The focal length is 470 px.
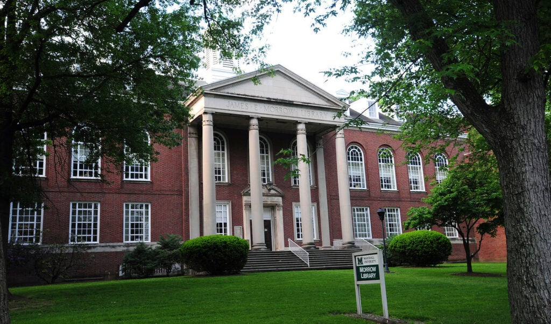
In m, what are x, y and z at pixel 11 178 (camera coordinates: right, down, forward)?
(-7.63, 0.47, 13.55)

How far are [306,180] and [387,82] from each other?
1776cm

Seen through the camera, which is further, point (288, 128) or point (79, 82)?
point (288, 128)

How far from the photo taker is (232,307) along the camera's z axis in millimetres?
10711

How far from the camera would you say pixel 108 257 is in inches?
973

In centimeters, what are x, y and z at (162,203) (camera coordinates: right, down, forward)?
(-642, 234, 2669)

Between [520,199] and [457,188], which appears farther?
[457,188]

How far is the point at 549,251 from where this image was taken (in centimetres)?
653

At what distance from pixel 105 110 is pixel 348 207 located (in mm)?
17781

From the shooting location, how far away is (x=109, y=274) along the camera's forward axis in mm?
24094

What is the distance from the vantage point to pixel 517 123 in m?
6.93

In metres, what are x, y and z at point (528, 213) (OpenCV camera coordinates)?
(3.59, 0.73, 6.66)

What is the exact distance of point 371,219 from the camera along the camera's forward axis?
33.2m

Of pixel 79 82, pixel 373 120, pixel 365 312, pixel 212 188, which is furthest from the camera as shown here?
pixel 373 120

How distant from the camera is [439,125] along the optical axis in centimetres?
1398

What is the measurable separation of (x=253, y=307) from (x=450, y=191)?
13.2 meters

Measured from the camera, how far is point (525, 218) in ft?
21.9

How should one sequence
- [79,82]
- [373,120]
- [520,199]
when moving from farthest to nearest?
[373,120] > [79,82] > [520,199]

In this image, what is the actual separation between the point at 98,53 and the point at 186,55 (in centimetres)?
272

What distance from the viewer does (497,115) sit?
23.4 feet

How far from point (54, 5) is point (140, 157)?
5.91m

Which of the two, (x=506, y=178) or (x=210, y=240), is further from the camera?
(x=210, y=240)

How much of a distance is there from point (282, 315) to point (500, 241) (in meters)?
31.0
